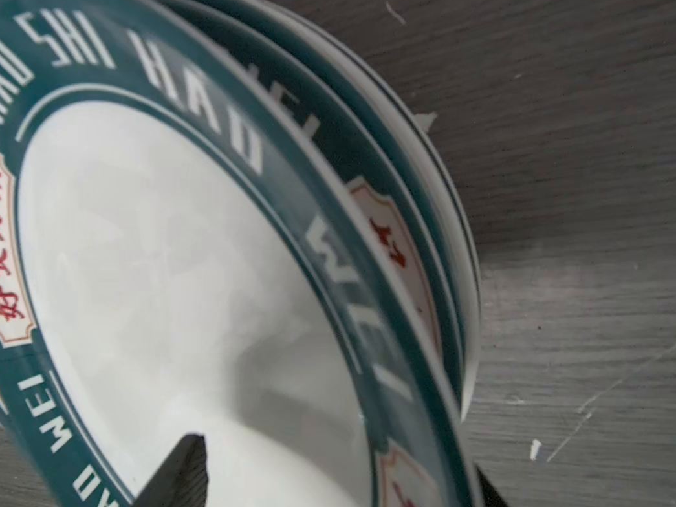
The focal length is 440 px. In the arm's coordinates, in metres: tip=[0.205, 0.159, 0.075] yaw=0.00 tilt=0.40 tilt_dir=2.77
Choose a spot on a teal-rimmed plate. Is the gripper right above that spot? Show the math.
Teal-rimmed plate: pixel (167, 258)
Where the gripper would land: (393, 306)
Offset right in the image ≈ -0.045 m
Offset up in the image ≈ 0.033 m
Image right, in the arm's axes = (cos(yaw), sin(yaw)) = (cos(0.00), sin(0.00)) = (1.000, 0.000)
Image up, in the arm's axes = (-sin(yaw), cos(yaw)) = (0.000, 1.000)
Move = offset right × image right + offset up × image up = -0.045 × (1.000, 0.000) + 0.033 × (0.000, 1.000) = (-0.045, 0.033) m
New position = tip + move = (0.205, 0.159) + (-0.045, 0.033) = (0.160, 0.192) m
Distance to move = √((-0.045)² + 0.033²) = 0.056 m
Lined up (within 0.02 m)? 0.056 ≥ 0.02, so no
